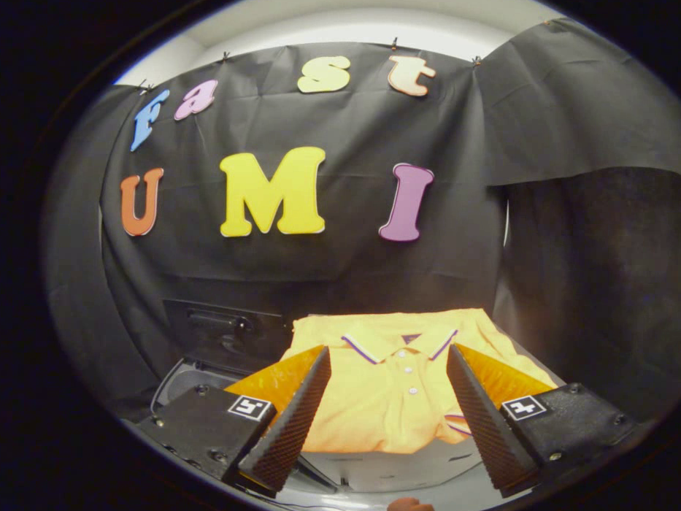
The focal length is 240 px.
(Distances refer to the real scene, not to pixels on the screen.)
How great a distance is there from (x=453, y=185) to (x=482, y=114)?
1.282 feet

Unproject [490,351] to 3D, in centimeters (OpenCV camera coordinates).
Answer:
(19.9, 15.6, 25.0)

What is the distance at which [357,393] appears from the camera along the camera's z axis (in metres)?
0.214

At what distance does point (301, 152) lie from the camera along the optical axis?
2.232ft

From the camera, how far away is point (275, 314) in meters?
0.455

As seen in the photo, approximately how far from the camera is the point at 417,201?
28.48 inches

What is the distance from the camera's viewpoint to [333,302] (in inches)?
32.12

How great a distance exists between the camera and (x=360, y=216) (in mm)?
740

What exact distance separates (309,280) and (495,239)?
2.144 feet

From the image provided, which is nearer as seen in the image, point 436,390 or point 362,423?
point 362,423

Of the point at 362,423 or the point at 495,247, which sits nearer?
the point at 362,423

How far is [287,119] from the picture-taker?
2.150ft

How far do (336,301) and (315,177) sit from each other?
1.576 ft

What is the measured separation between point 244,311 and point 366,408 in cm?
35.3

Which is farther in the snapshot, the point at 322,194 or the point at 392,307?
the point at 392,307

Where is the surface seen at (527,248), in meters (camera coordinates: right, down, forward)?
(0.545, -0.026, 0.534)

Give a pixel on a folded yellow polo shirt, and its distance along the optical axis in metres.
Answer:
[389,387], 0.218 metres

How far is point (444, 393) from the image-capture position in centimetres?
19.3
